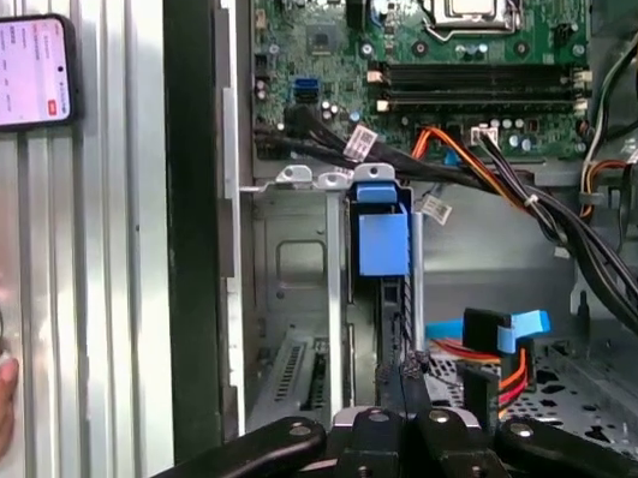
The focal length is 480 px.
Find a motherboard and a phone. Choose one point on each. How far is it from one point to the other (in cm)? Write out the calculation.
Motherboard: at (407, 17), depth ≈ 34.4 cm
Phone: at (30, 49), depth ≈ 33.5 cm
Offset in the image plane ≈ 27.0 cm
Depth offset = 34.4 − 33.5 = 0.9 cm
Straight-line distance = √(offset in the image plane² + depth offset²) = √(27.0² + 0.9²) = 27.0 cm
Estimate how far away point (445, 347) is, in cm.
26.0
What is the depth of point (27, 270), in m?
0.352
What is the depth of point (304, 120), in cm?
29.1
